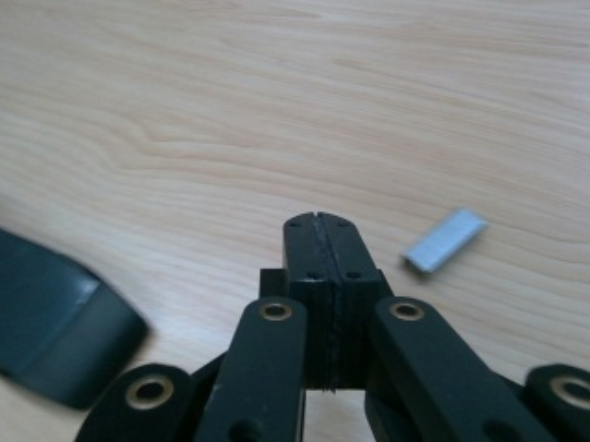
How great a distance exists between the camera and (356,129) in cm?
22.2

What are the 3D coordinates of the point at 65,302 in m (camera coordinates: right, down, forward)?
(-0.091, 0.032, 0.155)

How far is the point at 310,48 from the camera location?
276 mm

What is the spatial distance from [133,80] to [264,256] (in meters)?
0.18

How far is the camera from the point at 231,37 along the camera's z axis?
0.971 ft

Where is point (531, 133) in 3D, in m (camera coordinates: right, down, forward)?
(0.121, -0.045, 0.207)

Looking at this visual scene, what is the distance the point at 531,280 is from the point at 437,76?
5.51 inches

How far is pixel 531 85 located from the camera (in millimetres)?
231

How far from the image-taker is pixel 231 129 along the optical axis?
0.762 ft

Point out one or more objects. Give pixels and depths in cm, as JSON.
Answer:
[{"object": "dull metal staple strip", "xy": [445, 240], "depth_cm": 16.3}]

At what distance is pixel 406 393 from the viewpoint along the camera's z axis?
57mm

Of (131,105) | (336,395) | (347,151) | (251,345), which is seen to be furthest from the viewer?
(131,105)

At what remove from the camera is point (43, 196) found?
214 mm

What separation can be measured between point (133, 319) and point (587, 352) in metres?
0.16

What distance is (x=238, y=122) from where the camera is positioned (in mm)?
236

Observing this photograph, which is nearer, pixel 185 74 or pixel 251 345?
pixel 251 345

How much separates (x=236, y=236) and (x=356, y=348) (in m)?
0.12

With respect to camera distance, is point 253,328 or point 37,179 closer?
point 253,328
